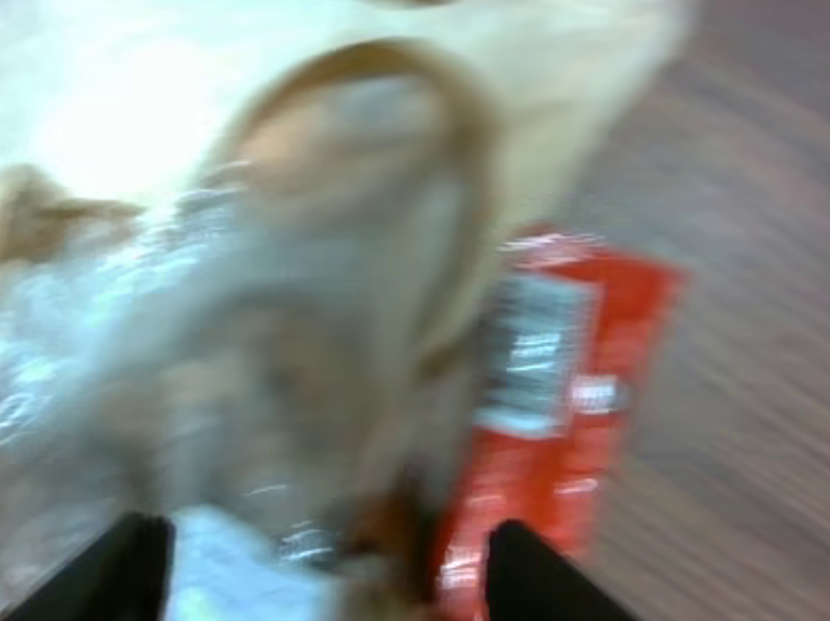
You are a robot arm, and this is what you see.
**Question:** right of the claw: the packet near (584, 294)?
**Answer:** yes

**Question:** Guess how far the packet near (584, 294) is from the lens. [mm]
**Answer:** 142

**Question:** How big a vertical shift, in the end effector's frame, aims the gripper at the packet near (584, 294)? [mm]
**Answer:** up by 13

